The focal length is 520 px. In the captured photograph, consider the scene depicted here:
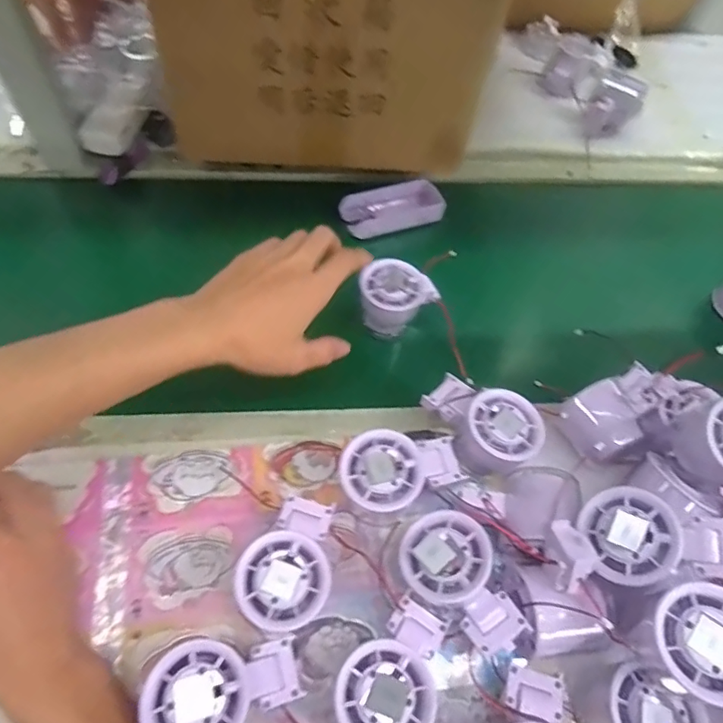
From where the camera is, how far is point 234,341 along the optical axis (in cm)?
34.2

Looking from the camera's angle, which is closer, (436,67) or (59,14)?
(436,67)

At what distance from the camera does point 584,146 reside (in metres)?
0.653

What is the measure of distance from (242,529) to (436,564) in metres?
0.147

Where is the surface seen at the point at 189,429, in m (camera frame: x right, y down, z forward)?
(-0.141, 0.055, 0.427)

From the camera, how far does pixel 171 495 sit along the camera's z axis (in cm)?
39.4

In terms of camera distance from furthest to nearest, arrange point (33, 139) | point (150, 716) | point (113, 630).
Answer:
point (33, 139)
point (113, 630)
point (150, 716)

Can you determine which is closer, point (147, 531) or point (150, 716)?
point (150, 716)

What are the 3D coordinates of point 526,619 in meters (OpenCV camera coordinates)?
(0.103, 0.161, 0.326)

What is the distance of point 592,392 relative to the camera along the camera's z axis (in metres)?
0.422

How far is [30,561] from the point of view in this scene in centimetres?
33.6

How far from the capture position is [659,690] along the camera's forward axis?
31.6cm

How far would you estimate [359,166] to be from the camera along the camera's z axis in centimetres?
57.0

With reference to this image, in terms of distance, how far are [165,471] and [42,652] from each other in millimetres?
134

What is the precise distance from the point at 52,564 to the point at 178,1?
458mm

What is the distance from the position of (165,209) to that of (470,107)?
0.388m

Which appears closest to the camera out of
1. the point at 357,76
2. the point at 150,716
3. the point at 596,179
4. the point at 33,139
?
the point at 150,716

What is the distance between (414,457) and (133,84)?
51.9cm

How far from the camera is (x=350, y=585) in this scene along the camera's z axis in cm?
37.8

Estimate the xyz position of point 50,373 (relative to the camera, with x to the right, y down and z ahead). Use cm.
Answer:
(-15.8, 0.6, 26.5)

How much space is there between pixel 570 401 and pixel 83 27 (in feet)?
2.146

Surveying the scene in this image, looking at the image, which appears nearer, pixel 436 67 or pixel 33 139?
pixel 436 67

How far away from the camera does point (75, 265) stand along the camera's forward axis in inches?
26.55
